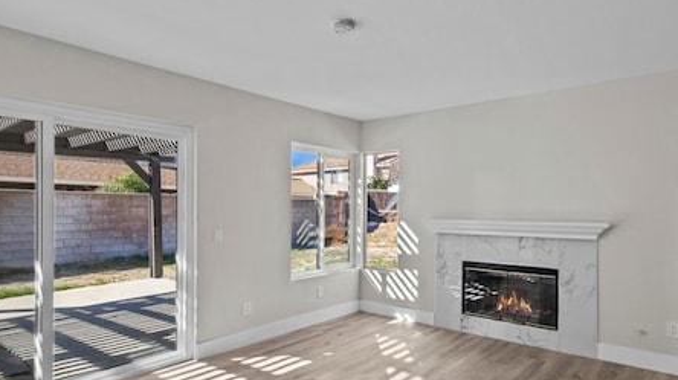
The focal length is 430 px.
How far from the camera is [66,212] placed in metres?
3.26

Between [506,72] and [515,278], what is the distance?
211cm

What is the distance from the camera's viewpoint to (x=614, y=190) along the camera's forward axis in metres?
3.72

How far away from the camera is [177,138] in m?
3.87

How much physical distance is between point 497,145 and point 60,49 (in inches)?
152

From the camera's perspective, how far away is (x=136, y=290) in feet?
12.3

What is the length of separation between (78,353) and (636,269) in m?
4.58

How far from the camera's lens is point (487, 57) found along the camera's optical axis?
3.23 meters

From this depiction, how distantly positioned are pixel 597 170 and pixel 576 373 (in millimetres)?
1786

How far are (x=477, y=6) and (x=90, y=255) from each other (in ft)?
10.6

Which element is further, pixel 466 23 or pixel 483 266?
pixel 483 266

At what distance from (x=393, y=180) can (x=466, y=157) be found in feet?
3.41

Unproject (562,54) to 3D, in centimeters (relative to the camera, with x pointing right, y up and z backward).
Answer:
(165, 99, -313)

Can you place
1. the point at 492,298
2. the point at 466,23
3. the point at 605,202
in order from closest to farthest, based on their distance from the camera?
1. the point at 466,23
2. the point at 605,202
3. the point at 492,298

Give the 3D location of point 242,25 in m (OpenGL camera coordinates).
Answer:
(-0.60, 1.03, -2.78)

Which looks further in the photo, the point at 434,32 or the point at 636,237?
the point at 636,237

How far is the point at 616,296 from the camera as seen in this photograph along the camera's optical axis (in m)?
3.66

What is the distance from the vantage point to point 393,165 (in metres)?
5.44

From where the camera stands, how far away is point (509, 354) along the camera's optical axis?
3868 millimetres

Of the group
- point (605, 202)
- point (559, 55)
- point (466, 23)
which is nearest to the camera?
point (466, 23)

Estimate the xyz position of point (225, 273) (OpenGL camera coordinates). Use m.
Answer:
(-1.06, -0.79, -4.08)

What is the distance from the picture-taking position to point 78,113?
3285 mm

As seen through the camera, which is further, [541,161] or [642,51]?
[541,161]
